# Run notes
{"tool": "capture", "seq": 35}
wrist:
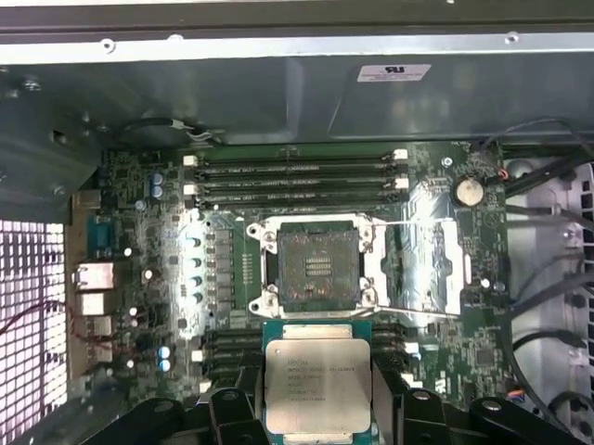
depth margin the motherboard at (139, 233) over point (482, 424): 17.0 cm
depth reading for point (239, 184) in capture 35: 27.2 cm
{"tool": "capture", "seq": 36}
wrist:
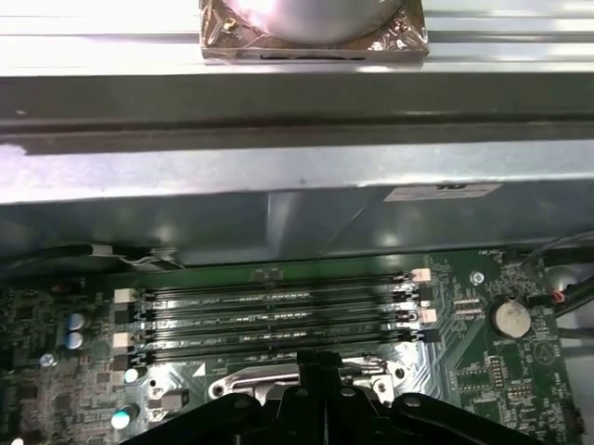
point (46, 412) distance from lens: 17.6 cm
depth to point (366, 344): 19.5 cm
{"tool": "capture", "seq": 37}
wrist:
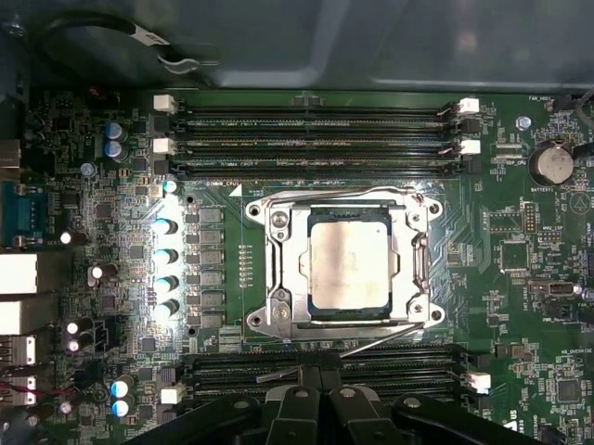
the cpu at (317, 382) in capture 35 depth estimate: 15.0 cm
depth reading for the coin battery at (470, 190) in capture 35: 27.0 cm
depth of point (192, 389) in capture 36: 18.4 cm
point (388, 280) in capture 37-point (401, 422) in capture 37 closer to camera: point (401, 422) in capture 37
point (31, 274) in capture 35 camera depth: 20.2 cm
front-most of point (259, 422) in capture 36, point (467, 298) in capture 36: point (259, 422) in capture 36
